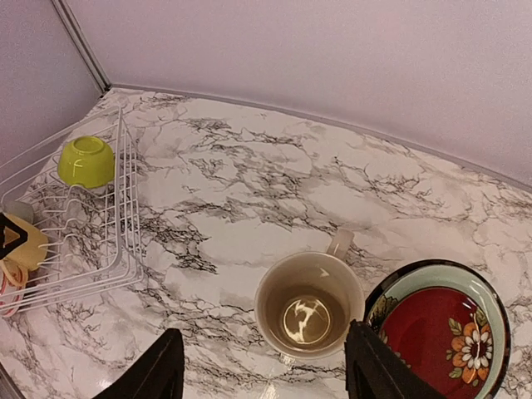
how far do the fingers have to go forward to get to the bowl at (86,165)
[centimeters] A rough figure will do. approx. 33 cm
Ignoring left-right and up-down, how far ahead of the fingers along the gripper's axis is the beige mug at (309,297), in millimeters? approx. 188 mm
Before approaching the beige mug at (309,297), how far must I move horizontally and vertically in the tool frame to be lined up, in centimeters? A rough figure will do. right: 6 cm and down: 17 cm
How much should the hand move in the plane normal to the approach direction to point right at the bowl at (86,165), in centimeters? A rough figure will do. left: 28 cm and down: 5 cm
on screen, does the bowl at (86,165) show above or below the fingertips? above
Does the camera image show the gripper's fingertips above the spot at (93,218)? no
